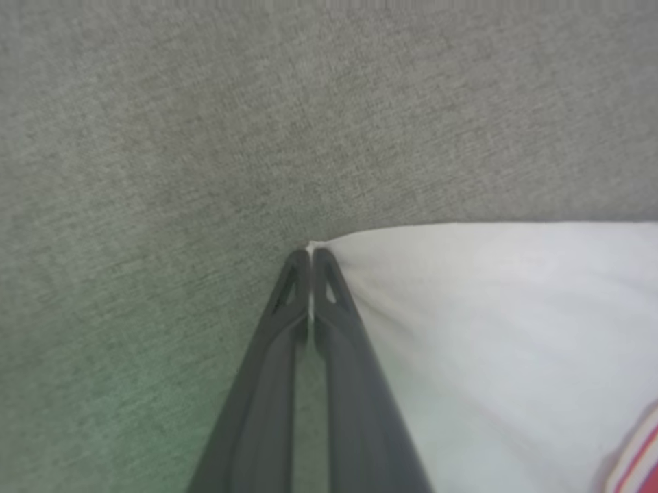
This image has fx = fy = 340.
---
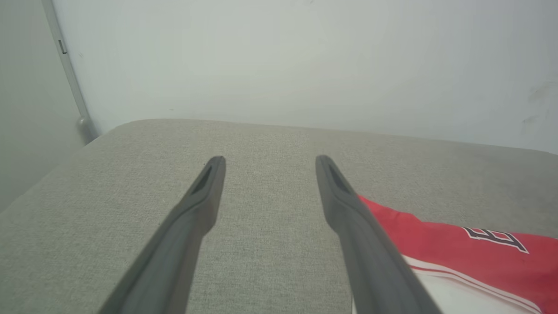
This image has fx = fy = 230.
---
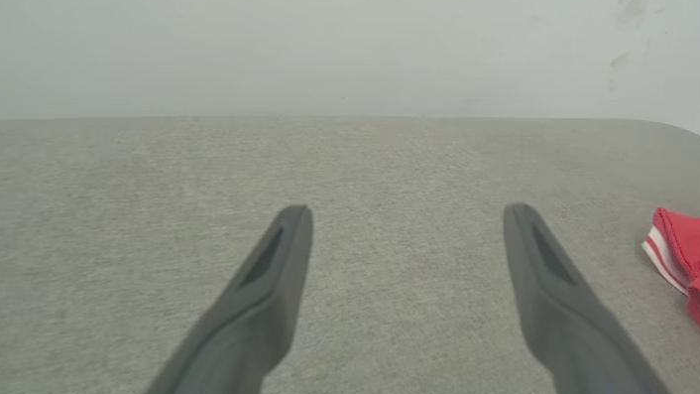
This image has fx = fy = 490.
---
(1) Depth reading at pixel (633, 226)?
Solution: ~0.326 m
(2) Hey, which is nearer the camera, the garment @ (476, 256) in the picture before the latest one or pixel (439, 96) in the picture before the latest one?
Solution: The garment @ (476, 256) in the picture before the latest one
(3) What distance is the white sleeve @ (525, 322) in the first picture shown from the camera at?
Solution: ~0.107 m
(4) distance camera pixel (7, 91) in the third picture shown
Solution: ~0.526 m
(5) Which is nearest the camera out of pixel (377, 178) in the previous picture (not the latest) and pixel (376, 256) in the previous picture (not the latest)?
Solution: Pixel (376, 256) in the previous picture (not the latest)
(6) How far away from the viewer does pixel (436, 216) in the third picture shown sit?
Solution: ~0.305 m
